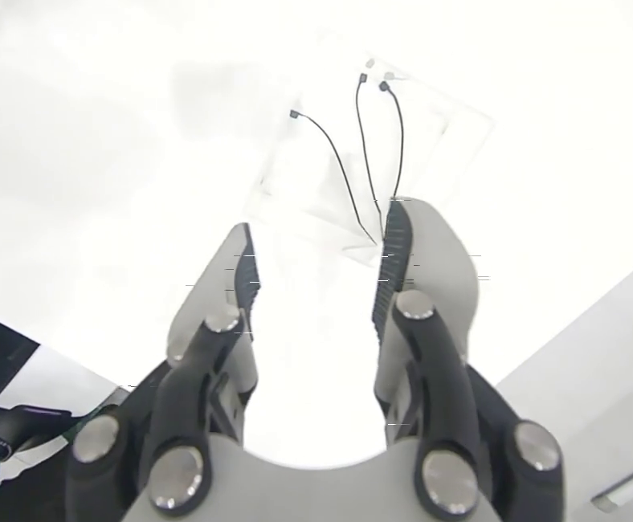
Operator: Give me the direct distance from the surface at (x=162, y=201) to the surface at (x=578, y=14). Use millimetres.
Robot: 255 mm
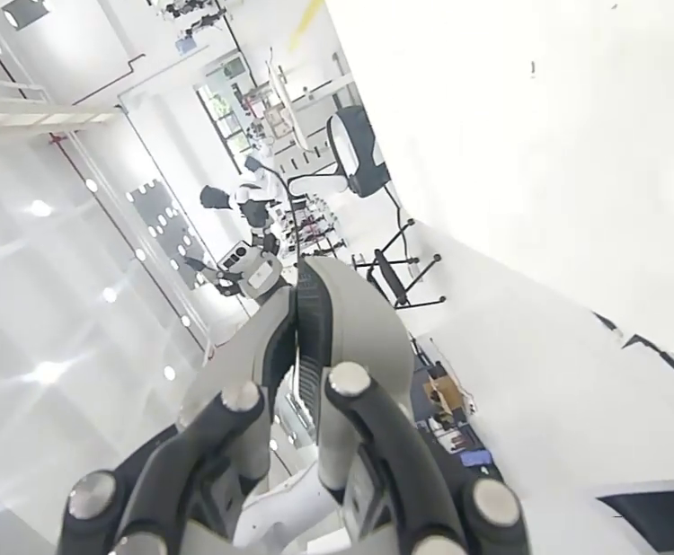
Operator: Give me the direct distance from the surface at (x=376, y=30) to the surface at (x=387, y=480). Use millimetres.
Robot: 569 mm
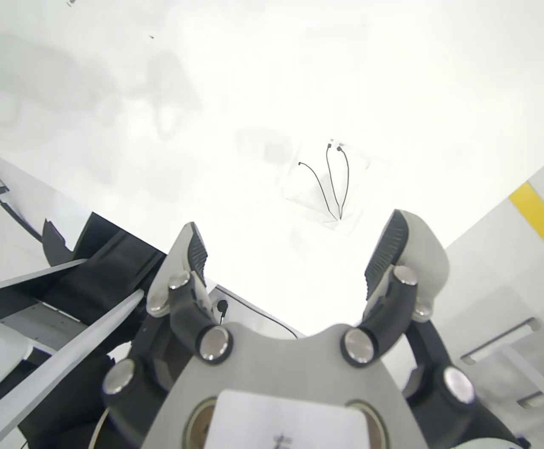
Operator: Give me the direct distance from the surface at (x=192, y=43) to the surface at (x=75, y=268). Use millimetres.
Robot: 741 mm
